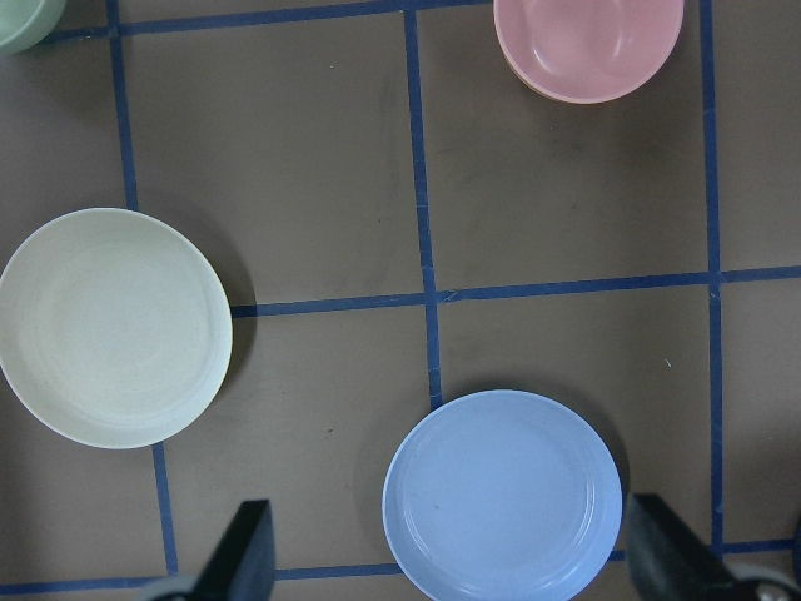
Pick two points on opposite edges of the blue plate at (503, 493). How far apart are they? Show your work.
Real size ≈ 20.3 cm
Edge pixels: (383, 495), (622, 495)
Size in the image = 622 − 383 = 239 px
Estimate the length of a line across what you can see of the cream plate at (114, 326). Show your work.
Real size ≈ 20.4 cm
Edge pixels: (116, 208), (116, 448)
Size in the image = 448 − 208 = 240 px
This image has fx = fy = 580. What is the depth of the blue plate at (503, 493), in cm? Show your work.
Distance = focal length × real size / size in the image = 580 × 20.3 / 239 = 49.3 cm
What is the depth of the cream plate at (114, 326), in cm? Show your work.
Distance = focal length × real size / size in the image = 580 × 20.4 / 240 = 49.3 cm
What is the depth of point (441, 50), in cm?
47.5
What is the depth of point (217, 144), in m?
0.49
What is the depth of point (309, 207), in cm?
49.0
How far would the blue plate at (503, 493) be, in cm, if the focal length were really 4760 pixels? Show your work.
Distance = focal length × real size / size in the image = 4760 × 20.3 / 239 = 404.3 cm
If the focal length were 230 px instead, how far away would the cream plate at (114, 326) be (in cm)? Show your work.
Distance = focal length × real size / size in the image = 230 × 20.4 / 240 = 19.6 cm
